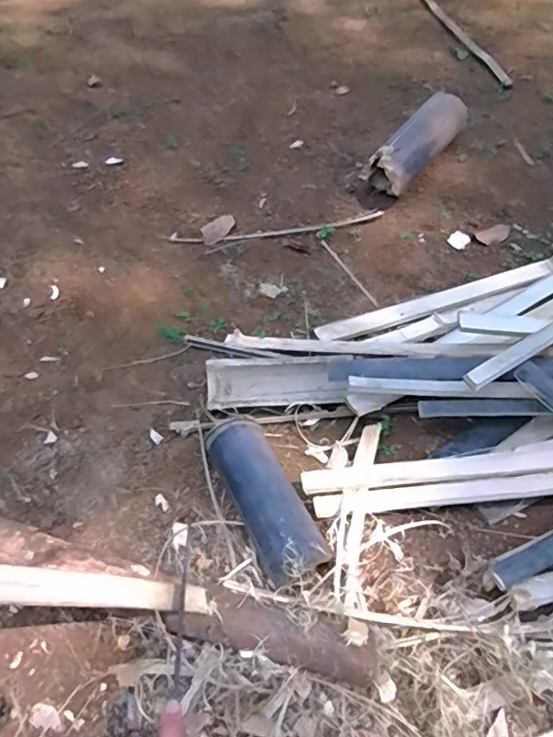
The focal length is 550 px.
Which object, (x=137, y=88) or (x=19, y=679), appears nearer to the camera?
(x=19, y=679)

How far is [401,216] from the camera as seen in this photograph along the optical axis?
1.212 m

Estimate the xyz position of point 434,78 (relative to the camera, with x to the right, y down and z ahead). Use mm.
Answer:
(434, -799, 1513)

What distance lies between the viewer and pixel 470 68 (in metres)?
1.528

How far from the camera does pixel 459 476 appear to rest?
2.549ft

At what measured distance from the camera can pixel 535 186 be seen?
1251 millimetres

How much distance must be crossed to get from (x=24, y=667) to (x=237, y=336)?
1.912 ft

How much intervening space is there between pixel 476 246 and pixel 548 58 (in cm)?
85.8

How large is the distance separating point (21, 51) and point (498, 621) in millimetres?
1862

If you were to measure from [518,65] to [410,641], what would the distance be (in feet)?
5.169

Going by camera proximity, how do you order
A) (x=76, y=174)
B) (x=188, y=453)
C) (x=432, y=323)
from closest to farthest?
(x=188, y=453)
(x=432, y=323)
(x=76, y=174)

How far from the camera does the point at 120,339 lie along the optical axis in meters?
1.001

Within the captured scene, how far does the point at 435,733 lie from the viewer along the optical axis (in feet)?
2.058

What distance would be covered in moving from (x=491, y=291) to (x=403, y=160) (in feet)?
1.177

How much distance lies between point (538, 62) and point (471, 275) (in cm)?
91.0

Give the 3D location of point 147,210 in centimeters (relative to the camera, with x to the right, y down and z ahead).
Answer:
(-28.8, -35.2, 122.5)

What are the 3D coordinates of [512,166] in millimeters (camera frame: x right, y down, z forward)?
(550, -471, 1281)

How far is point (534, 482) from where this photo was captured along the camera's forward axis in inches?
29.52

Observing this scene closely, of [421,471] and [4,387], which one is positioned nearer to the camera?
[421,471]

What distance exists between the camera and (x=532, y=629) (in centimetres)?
66.7

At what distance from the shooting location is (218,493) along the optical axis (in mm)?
815

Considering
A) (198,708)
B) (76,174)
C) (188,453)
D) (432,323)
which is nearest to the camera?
(198,708)

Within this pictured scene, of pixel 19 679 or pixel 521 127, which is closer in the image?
pixel 19 679
